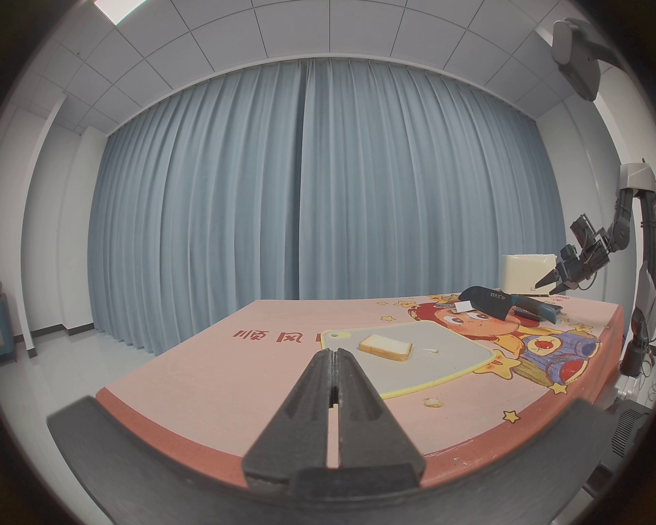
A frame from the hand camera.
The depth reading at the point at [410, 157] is 1.135 m.
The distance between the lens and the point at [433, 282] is 1.160 m.
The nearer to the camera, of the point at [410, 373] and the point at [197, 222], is the point at [410, 373].
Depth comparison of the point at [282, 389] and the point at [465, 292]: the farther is the point at [465, 292].
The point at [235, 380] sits 0.188 m from the camera.
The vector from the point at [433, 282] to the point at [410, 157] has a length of 0.934 m.
